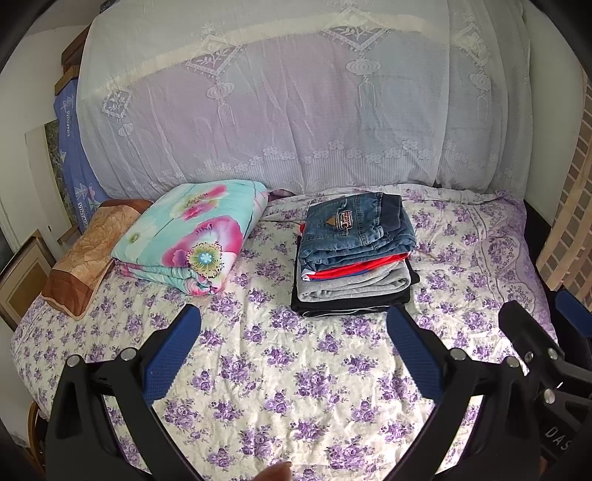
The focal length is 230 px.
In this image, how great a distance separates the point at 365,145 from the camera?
24.18 inches

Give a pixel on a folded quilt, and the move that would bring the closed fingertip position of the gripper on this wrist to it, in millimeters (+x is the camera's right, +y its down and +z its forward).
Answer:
(192, 233), offset (-269, -61, 445)

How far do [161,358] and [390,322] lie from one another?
0.353 ft

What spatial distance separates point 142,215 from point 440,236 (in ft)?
3.30

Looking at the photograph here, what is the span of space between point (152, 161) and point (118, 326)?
0.65m

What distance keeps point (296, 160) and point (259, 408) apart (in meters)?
0.70

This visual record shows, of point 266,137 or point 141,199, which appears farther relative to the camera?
point 141,199

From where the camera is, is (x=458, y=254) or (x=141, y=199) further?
(x=141, y=199)

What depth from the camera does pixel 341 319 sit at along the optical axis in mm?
482

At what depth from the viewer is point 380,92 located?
0.51m

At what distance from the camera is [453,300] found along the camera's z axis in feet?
1.57

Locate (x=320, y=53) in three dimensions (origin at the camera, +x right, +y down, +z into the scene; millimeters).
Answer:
(81, -553, 489)

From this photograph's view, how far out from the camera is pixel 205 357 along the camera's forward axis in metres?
0.41

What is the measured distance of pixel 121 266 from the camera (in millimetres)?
605

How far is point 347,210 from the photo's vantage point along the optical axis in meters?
0.46

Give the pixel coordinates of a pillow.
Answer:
(89, 252)

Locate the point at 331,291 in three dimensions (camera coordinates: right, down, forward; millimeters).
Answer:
(82, 101, 467)

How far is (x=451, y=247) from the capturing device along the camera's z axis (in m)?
0.56

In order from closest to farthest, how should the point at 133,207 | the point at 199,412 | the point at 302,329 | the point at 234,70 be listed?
the point at 199,412 < the point at 302,329 < the point at 234,70 < the point at 133,207
